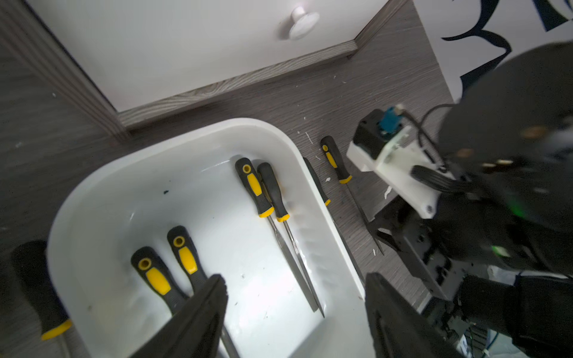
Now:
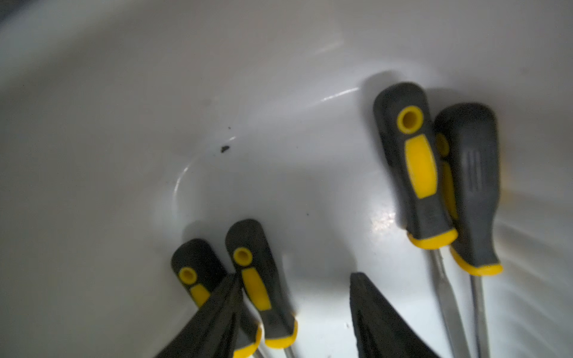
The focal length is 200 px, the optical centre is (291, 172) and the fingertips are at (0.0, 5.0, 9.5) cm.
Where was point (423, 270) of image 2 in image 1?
[268, 229]
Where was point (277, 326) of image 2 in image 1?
[200, 279]
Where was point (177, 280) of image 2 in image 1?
[135, 270]
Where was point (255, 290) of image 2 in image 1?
[186, 260]
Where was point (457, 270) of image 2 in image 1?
[278, 223]
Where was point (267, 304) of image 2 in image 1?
[195, 267]
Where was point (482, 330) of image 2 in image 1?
[296, 249]
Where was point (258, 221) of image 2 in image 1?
[183, 226]
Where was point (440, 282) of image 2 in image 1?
[276, 233]
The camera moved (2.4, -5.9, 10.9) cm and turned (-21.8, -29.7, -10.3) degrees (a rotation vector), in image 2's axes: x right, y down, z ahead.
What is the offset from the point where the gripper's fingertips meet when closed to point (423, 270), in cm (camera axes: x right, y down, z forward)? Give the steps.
In image 1: (268, 229)
Lens distortion: small
Corrected for the turn = (268, 229) rotated by (21.8, 29.7, 10.3) degrees = (373, 156)
Shift in y = 156 - 270 = -114 px
Pixels from centre = 156 - 172 = -16 px
Depth = (focal length × move down - pixels from centre × move ahead) / shift = (200 × (-5.9) - (-16) × 10.9) / (-114) = (-1180 - (-174.4)) / (-114) = -1005.6 / (-114) = 8.8 cm
Right of the camera ≈ 5.8 cm
Down from the camera ≈ 4.1 cm
From the fingertips = (right, down, depth) - fingertips = (5.8, 4.1, 8.8) - (0.0, 5.0, 9.5) = (5.8, -0.9, -0.7) cm
Between the fingers? no
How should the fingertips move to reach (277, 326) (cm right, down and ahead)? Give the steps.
In image 1: (200, 279)
Lens distortion: small
Corrected for the turn = (200, 279) rotated by (21.8, 29.7, 10.3) degrees = (305, 182)
Shift in y = 182 - 326 = -144 px
Pixels from centre = 182 - 172 = 10 px
Depth = (focal length × move down - pixels from centre × move ahead) / shift = (200 × (-5.9) - 10 × 10.9) / (-144) = (-1180 - 109) / (-144) = -1289 / (-144) = 9.0 cm
Right of the camera ≈ -0.7 cm
Down from the camera ≈ 6.5 cm
From the fingertips = (right, down, depth) - fingertips = (-0.7, 6.5, 9.0) - (0.0, 5.0, 9.5) = (-0.7, 1.5, -0.5) cm
Between the fingers? maybe
